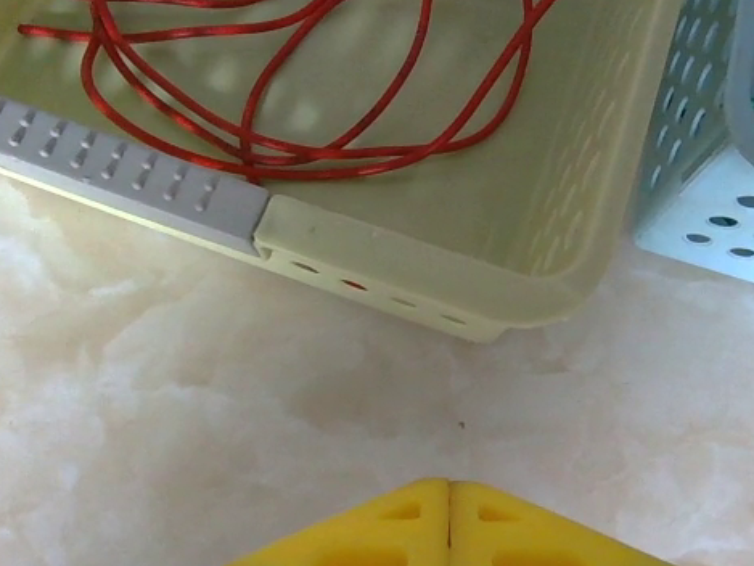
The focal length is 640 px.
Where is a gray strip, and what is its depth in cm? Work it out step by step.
Location: (127, 177)
Edge pixels: (88, 198), (109, 135)
Size in the image = sqrt((109 - 88)^2 + (198 - 135)^2) = 66 px
True size ≈ 1.3 cm
Distance = focal length * true size / size in the image = 640 * 1.3 / 66 = 12.6 cm
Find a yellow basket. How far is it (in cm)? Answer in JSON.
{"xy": [481, 241], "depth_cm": 20.6}
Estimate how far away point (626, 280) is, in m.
0.211
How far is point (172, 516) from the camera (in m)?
0.177
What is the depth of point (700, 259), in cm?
20.6
